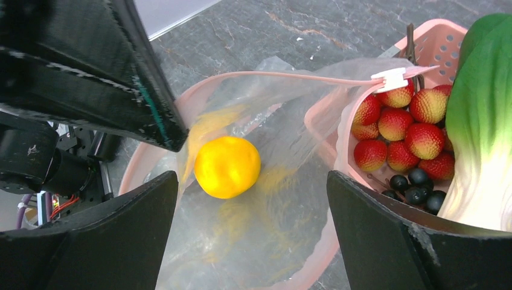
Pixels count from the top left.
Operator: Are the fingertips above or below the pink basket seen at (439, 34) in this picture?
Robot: The fingertips appear below the pink basket seen at (439, 34) in the picture.
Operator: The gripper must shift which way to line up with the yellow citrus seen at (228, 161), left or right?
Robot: Left, as far as I can tell.
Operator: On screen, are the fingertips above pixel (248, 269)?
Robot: Yes.
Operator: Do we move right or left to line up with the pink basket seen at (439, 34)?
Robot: Right, that's it.
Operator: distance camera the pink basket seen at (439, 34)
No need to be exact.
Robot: The depth is 31cm.
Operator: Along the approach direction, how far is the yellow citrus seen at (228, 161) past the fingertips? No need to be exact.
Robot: Looks like 9cm.
